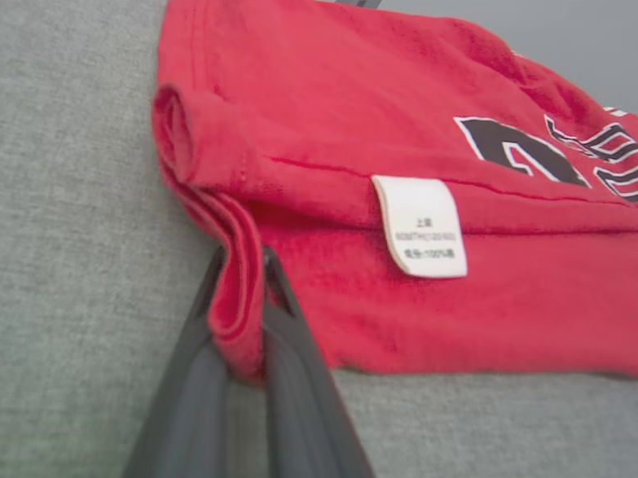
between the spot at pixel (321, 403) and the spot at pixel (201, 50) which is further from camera The spot at pixel (201, 50)
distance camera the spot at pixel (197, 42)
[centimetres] 15.0 cm
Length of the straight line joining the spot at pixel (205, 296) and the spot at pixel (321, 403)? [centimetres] 3.3 cm
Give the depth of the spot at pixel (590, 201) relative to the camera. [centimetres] 18.2 cm
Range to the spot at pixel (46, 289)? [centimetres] 8.0 cm
